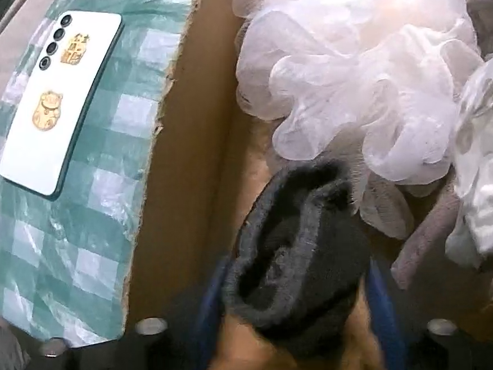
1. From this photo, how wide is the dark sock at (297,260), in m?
0.040 m
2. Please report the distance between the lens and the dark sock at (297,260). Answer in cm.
9.0 cm
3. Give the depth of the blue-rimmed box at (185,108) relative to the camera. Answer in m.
0.139 m
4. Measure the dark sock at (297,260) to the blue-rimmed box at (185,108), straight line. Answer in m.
0.085 m
